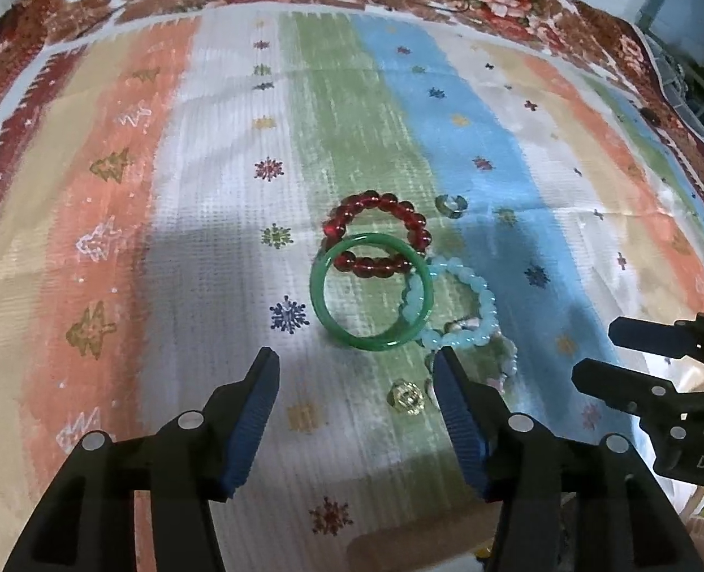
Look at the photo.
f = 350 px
- pixel (388, 413) depth (millimeters): 187
- pixel (436, 540) depth (millimeters): 153
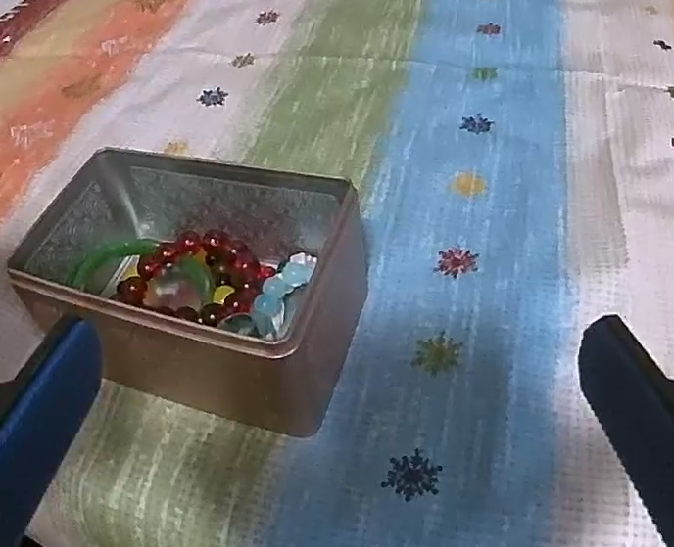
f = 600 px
- pixel (589, 49) depth (millimeters): 411
- pixel (479, 520) depth (millimeters): 221
